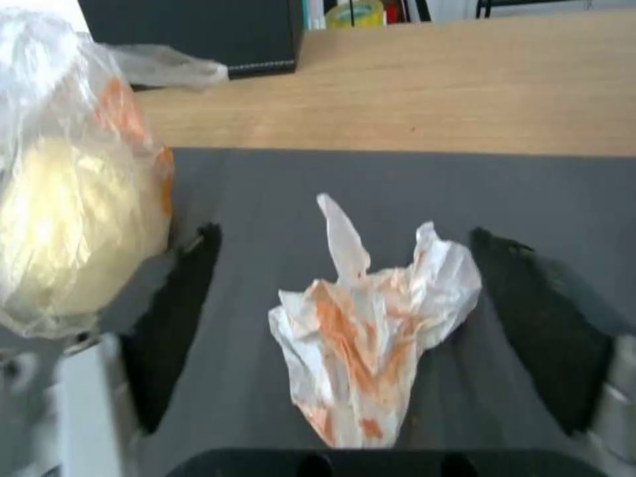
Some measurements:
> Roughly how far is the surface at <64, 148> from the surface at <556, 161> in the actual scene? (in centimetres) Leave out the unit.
26.1
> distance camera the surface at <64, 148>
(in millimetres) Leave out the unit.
136
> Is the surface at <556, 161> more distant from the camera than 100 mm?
yep
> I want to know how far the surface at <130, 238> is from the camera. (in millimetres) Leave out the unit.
145
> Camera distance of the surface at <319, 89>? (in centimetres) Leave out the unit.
28.7
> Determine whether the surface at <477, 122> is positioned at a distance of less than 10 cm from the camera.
nope
